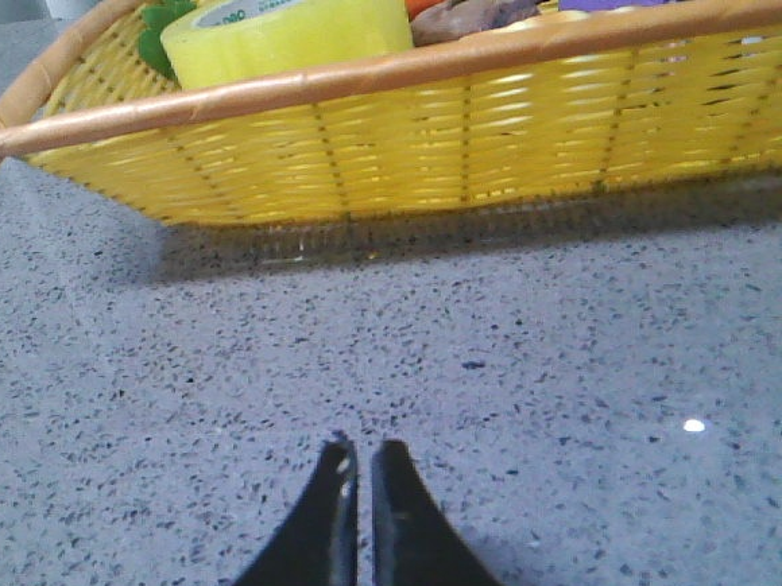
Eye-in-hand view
Horizontal alignment with the tape located at (x=285, y=33) requires moving which way, left or right? Answer: left
How far ahead, along the approach direction, is the tape located at (x=285, y=33) from the gripper fingers? Answer: around 0.188 m
How far is the tape located at (x=285, y=33) from the tool's pointing line, up or down, in the wrist camera image? Answer: up by 0.081 m
